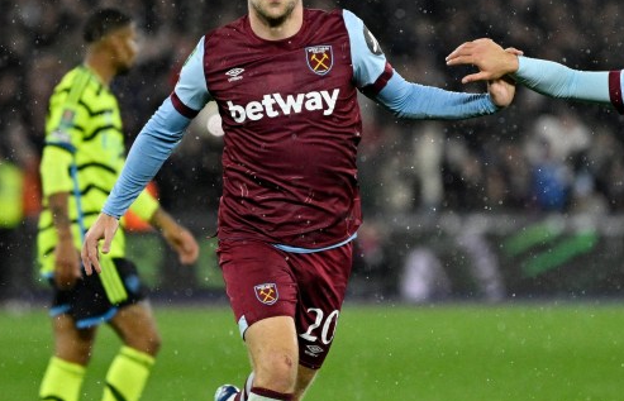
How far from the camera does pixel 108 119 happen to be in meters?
18.5

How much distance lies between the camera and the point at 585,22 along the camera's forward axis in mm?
55293

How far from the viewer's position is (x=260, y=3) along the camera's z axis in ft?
45.0

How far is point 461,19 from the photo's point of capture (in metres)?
55.1

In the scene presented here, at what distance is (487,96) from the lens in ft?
44.6

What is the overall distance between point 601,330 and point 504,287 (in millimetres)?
8293

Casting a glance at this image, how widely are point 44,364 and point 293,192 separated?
781 inches

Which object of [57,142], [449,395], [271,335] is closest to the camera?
[271,335]

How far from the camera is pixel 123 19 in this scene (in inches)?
737

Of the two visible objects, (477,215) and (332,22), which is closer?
(332,22)

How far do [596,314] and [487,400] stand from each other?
698 inches

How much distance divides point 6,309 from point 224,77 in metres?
33.3

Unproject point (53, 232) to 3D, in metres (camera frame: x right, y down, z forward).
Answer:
(-1.29, 0.16, 18.43)

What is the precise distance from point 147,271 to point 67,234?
3000 cm

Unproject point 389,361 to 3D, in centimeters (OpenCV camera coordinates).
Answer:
(72, 150, 3429)

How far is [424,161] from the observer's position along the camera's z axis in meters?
50.1

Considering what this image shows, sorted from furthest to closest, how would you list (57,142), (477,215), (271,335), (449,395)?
(477,215), (449,395), (57,142), (271,335)

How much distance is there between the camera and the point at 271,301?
1359 cm

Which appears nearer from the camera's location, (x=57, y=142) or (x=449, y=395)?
(x=57, y=142)

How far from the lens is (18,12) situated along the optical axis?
177 ft

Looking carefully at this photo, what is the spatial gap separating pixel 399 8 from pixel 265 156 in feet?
135

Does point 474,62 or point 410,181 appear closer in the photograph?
point 474,62

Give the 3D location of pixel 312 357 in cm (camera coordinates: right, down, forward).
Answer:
(0, 61, 1439)
